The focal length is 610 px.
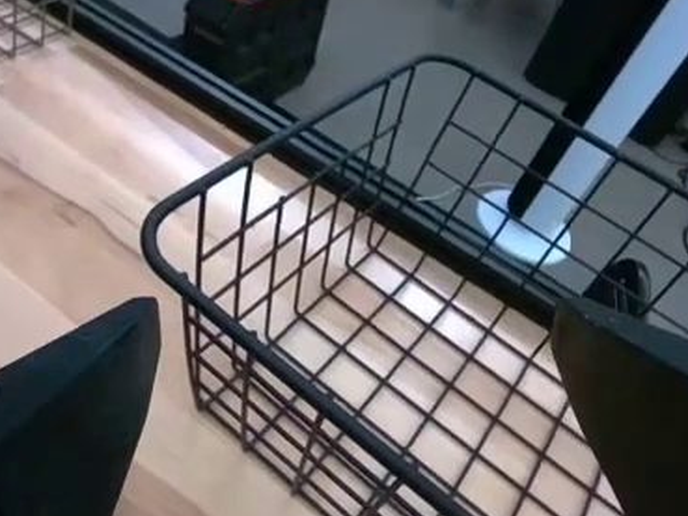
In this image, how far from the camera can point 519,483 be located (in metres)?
0.305

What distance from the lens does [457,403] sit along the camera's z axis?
327 mm

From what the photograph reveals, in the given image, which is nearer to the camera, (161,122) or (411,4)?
(161,122)

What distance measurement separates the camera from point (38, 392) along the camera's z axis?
69mm

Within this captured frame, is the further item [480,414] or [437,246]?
[437,246]

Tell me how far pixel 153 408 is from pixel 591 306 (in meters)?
0.227

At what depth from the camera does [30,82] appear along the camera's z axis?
40.4 centimetres

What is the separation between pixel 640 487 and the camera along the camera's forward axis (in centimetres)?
8.8

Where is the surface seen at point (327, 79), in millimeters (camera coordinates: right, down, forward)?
(-61, -630, 2098)

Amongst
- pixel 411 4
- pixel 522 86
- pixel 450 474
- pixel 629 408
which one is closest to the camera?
pixel 629 408

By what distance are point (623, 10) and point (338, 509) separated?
7.526 ft

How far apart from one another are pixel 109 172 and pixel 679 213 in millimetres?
2252

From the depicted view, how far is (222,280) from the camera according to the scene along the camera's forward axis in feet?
1.110

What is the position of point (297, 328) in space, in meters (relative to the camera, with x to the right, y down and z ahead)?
(-0.026, 0.038, 0.329)

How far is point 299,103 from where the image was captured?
1961mm

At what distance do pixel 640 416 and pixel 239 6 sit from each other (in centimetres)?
156.4

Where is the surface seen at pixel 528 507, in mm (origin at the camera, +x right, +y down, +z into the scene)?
(87, 118, 298)

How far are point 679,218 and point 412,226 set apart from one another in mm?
2092

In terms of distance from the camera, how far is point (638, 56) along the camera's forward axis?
1.385 metres

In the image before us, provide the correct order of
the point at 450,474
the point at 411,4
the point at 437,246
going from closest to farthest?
the point at 450,474 < the point at 437,246 < the point at 411,4

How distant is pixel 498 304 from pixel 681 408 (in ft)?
1.008

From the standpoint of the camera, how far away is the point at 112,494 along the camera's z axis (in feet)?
0.288

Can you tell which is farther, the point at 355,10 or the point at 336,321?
the point at 355,10
